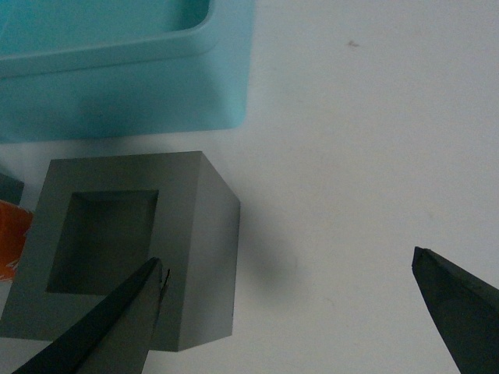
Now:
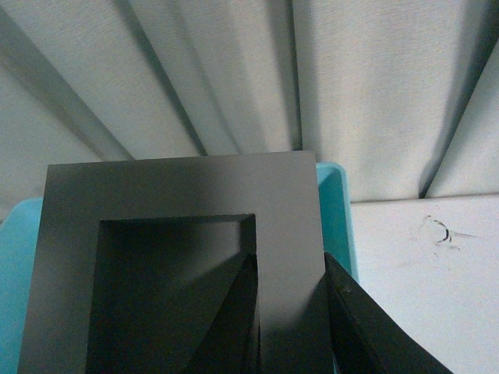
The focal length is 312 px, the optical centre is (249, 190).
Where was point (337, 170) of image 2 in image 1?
out of view
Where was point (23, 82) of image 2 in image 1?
out of view
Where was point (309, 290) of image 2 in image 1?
moved
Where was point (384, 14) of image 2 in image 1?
out of view
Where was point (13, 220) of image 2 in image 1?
out of view
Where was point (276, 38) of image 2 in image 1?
out of view
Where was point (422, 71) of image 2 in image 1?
out of view
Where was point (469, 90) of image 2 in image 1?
out of view
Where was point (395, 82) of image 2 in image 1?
out of view
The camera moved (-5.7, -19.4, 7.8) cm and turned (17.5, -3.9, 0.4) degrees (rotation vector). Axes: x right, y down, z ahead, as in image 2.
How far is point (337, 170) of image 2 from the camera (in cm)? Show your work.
In image 1: out of view, so can't triangulate
Depth ≈ 23.3 cm
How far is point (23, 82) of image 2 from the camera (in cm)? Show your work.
In image 1: out of view, so can't triangulate
Depth ≈ 24.1 cm
